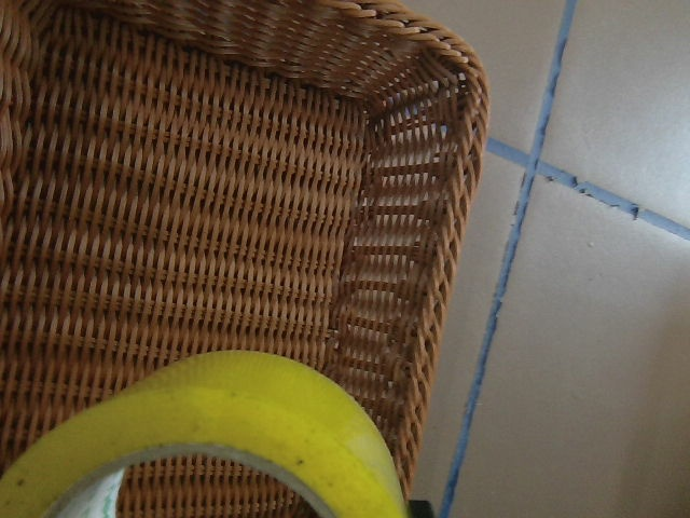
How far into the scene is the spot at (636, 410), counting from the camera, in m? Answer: 0.449 m
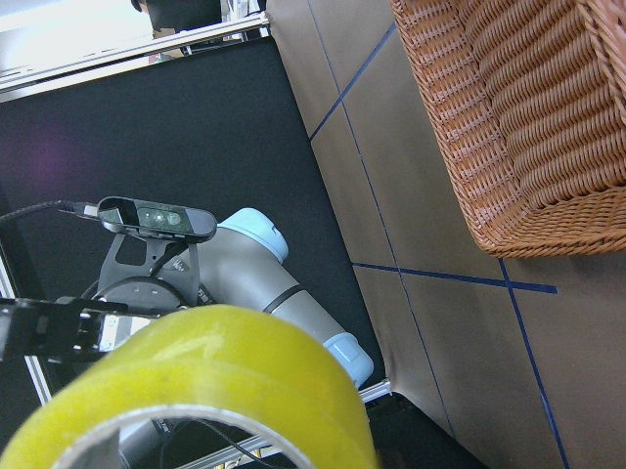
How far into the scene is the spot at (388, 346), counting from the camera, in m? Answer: 1.306 m
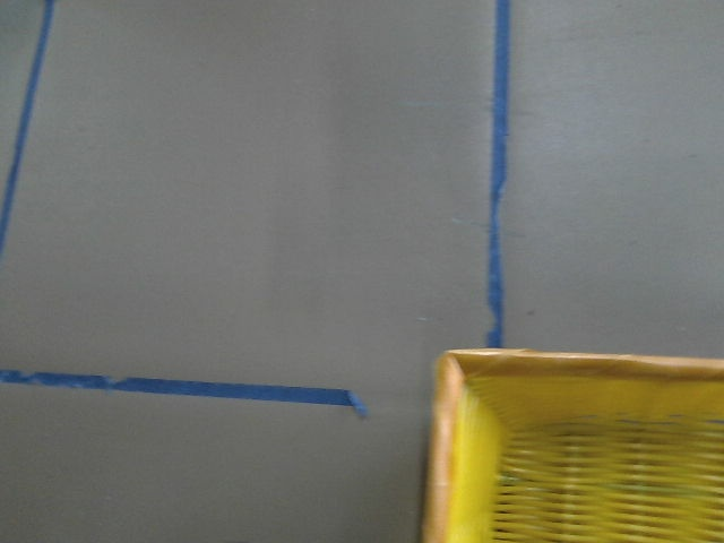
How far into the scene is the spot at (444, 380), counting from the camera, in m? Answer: 0.260 m
